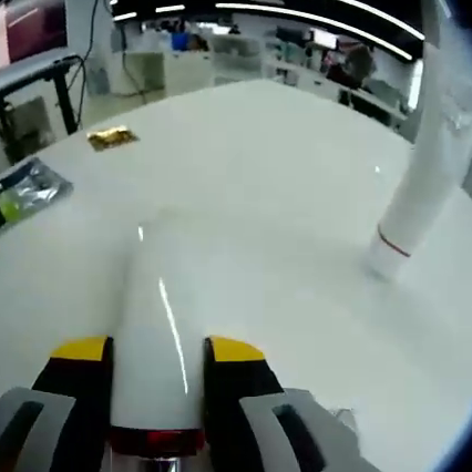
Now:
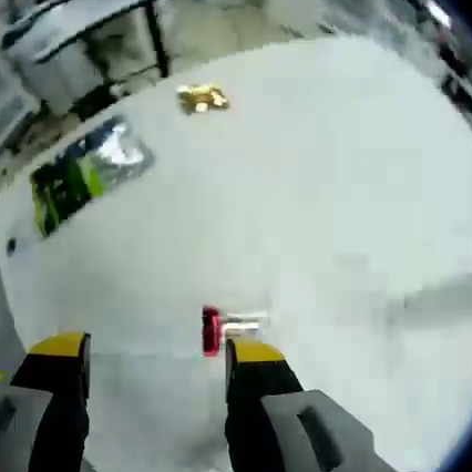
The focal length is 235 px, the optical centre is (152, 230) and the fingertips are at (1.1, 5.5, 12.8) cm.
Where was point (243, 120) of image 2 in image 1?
[154, 148]
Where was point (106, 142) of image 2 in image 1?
[23, 180]
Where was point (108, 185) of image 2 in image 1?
[24, 214]
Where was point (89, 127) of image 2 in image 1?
[6, 174]
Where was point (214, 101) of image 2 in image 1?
[124, 139]
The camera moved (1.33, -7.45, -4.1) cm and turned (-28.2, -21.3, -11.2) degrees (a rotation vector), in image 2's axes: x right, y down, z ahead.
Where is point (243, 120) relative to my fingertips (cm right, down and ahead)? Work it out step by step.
In image 1: (154, 148)
Lens distortion: large, but it mostly cancels out here
Without the rotation = (154, 148) rotated by (28.2, 21.3, 11.2) degrees = (311, -35)
Disparity in y = -35 - 120 = -155 px
Pixels from centre = -35 - 230 = -265 px
Depth = (focal length · move down - pixels from centre · move ahead) / disparity = (235 · (-7.45) - (-265) · (-4.1)) / (-155) = (-1750.75 - 1086.5) / (-155) = -2837.25 / (-155) = 18.3 cm
Right of the camera ≈ 8.1 cm
Down from the camera ≈ -9.9 cm
From the fingertips = (right, down, depth) - fingertips = (8.1, -9.9, 18.3) - (1.1, 5.5, 12.8) = (7.0, -15.4, 5.5) cm
Between the fingers? no
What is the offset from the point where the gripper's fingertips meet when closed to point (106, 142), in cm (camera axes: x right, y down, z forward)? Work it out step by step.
In image 1: (23, 180)
Lens distortion: large, but it mostly cancels out here
Without the rotation = (23, 180) rotated by (28.2, 21.3, 11.2) degrees = (128, 27)
Disparity in y = 27 - 142 = -115 px
Pixels from centre = 27 - 230 = -203 px
Depth = (focal length · move down - pixels from centre · move ahead) / disparity = (235 · (-7.45) - (-203) · (-4.1)) / (-115) = (-1750.75 - 832.3) / (-115) = -2583.05 / (-115) = 22.5 cm
Right of the camera ≈ -4.7 cm
Down from the camera ≈ -9.0 cm
From the fingertips = (right, down, depth) - fingertips = (-4.7, -9.0, 22.5) - (1.1, 5.5, 12.8) = (-5.8, -14.5, 9.7) cm
Between the fingers? no
